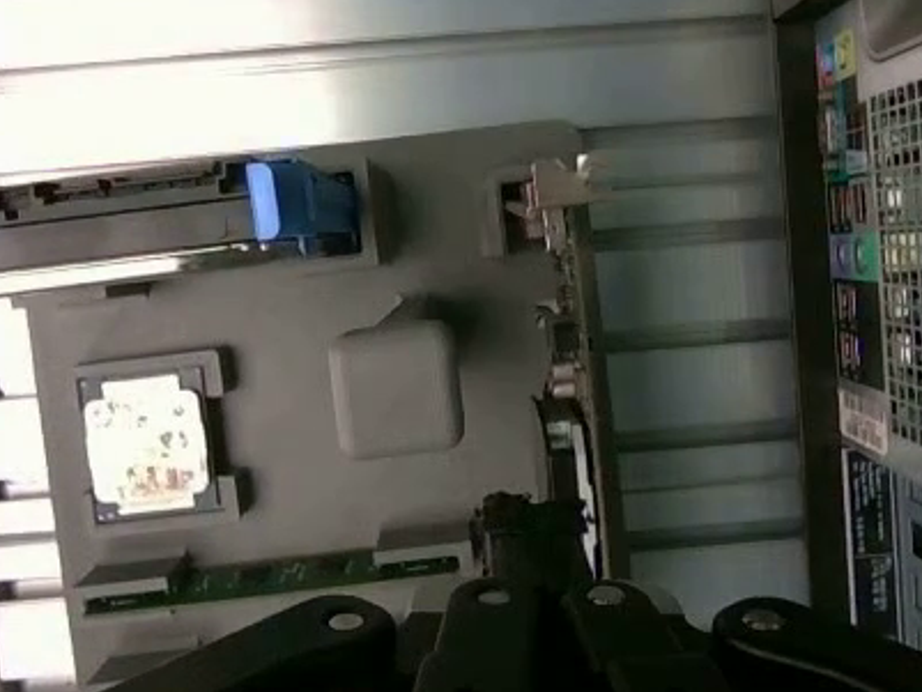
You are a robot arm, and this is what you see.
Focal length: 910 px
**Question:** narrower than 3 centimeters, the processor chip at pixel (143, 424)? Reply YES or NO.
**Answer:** NO

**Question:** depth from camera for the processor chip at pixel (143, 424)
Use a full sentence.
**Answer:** The distance from the camera to the processor chip at pixel (143, 424) is 334 millimeters.

